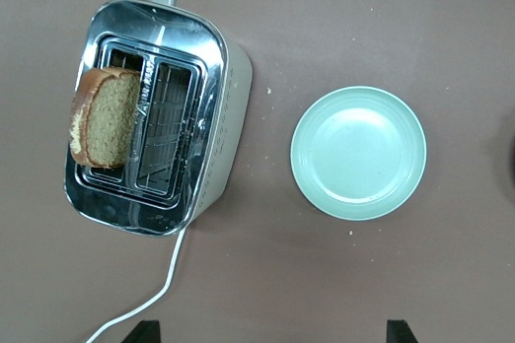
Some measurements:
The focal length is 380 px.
- If a printed copy of the photo were rotated by 180 degrees twice, where would the plate seen at (358, 142) be, left or right?
= right
- Which way should the plate seen at (358, 142) slide to reach the farther side edge of the photo, left or right?
= left
